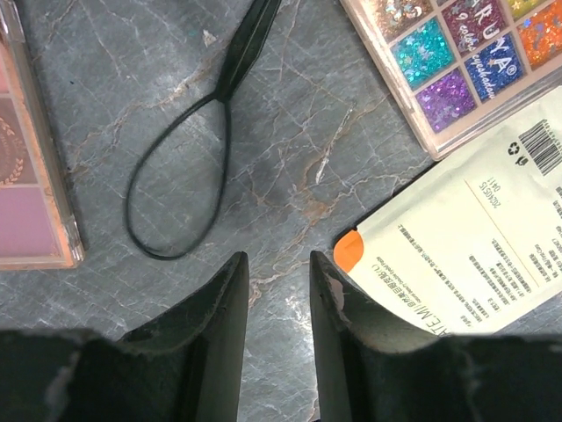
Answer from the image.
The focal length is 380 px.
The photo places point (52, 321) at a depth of 181 mm.
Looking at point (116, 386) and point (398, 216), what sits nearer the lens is point (116, 386).
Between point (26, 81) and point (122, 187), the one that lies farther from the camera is point (122, 187).
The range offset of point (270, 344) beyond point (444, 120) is 56 mm.
